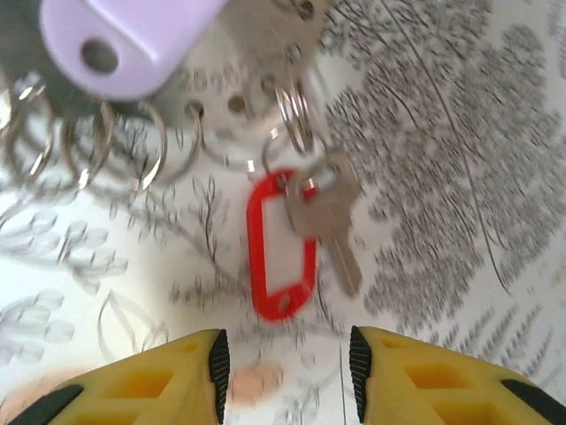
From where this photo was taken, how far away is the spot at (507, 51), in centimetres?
10.9
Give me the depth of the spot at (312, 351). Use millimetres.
125
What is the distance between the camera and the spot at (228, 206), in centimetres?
9.2
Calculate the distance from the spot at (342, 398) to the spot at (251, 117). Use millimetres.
120
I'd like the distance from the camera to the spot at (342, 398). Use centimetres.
14.3
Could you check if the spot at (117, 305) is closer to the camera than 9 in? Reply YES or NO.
YES.
